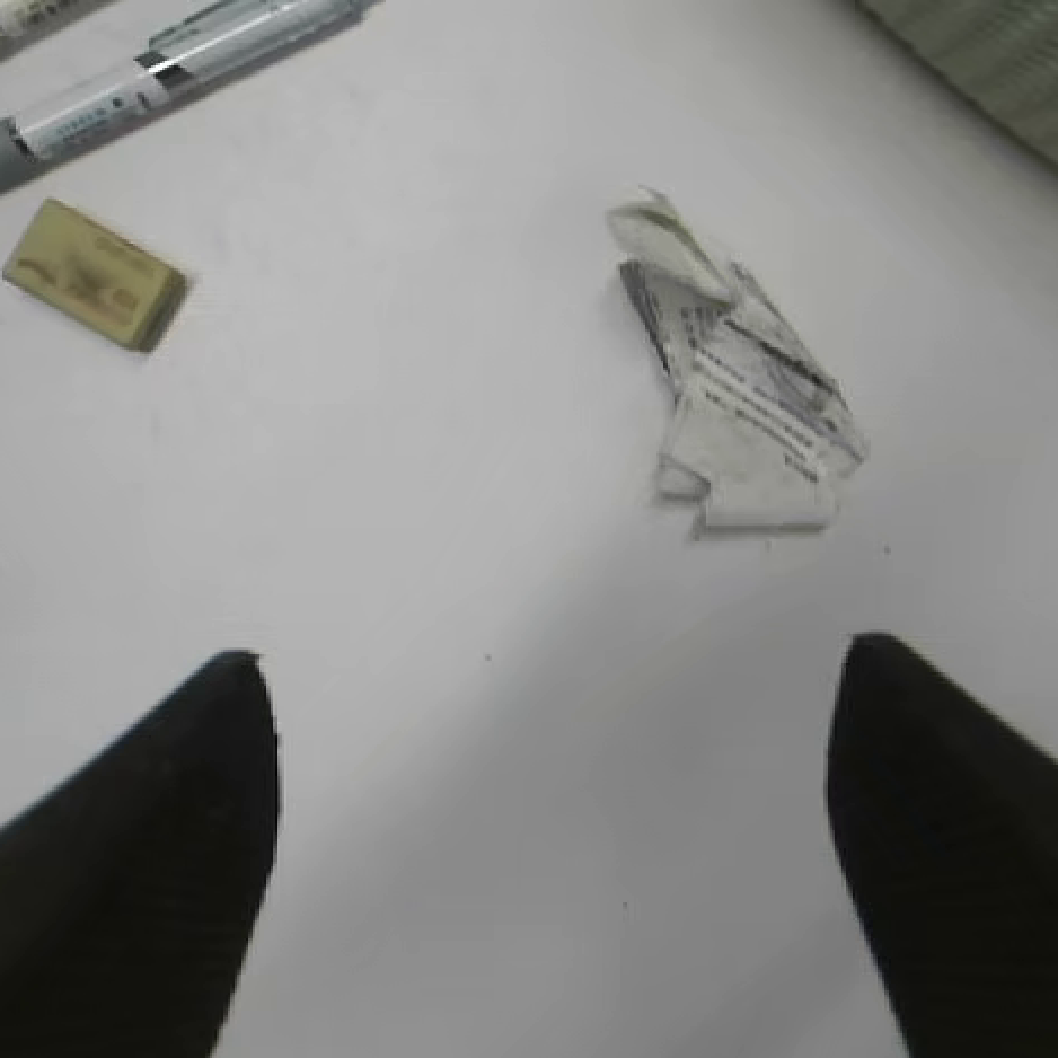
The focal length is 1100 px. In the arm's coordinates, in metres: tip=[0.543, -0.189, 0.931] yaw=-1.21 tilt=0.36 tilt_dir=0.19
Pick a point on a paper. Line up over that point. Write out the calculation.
Paper: pixel (763, 450)
Where the gripper would land: (509, 559)
Gap right in the image: about 0.062 m
Gap up in the image: about 0.027 m
Image right, in the arm's axes = (cos(yaw), sin(yaw)) = (cos(-1.21), sin(-1.21)) = (0.353, -0.936)
Image up, in the arm's axes = (-sin(yaw), cos(yaw)) = (0.936, 0.353)
Move = gap right * image right + gap up * image up = 0.062 * (0.353, -0.936) + 0.027 * (0.936, 0.353) = (0.047, -0.049) m
New position = tip + move = (0.543, -0.189) + (0.047, -0.049) = (0.590, -0.238) m
Distance to move = sqrt(0.047^2 + (-0.049)^2) = 0.068 m
Lined up to begin with (within 0.02 m)? 0.068 >= 0.02, so no
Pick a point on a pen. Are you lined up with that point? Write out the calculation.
Pen: pixel (233, 34)
Where the gripper would land: (509, 559)
Gap right in the image: about -0.061 m
Gap up in the image: about 0.121 m
Image right, in the arm's axes = (cos(yaw), sin(yaw)) = (cos(-1.21), sin(-1.21)) = (0.353, -0.936)
Image up, in the arm's axes = (-sin(yaw), cos(yaw)) = (0.936, 0.353)
Move = gap right * image right + gap up * image up = -0.061 * (0.353, -0.936) + 0.121 * (0.936, 0.353) = (0.092, 0.100) m
New position = tip + move = (0.543, -0.189) + (0.092, 0.100) = (0.635, -0.089) m
Distance to move = sqrt(0.092^2 + 0.100^2) = 0.136 m
Lined up (within 0.02 m)? 0.136 >= 0.02, so no
